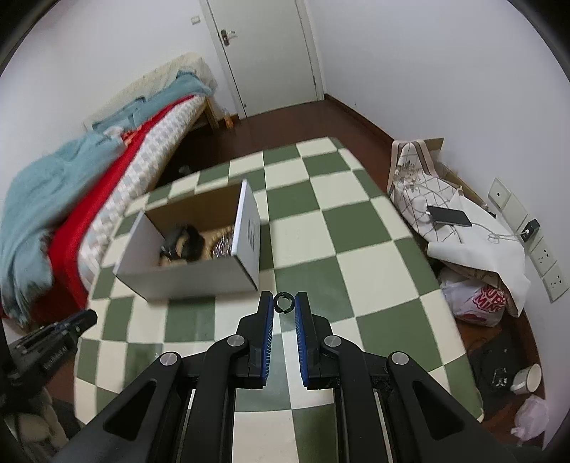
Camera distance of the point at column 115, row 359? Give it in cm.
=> 21.7 centimetres or so.
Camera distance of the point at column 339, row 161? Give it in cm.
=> 38.6 centimetres or so.
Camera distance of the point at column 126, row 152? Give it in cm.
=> 73.9 centimetres or so.
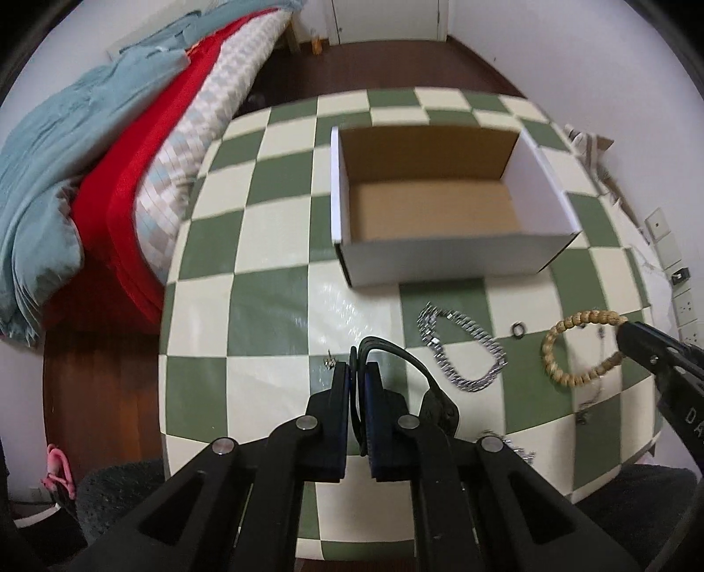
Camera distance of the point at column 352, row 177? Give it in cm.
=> 26.0 centimetres or so.
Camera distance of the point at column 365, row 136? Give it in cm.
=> 22.0 centimetres or so.
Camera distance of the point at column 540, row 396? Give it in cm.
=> 17.8 centimetres or so.
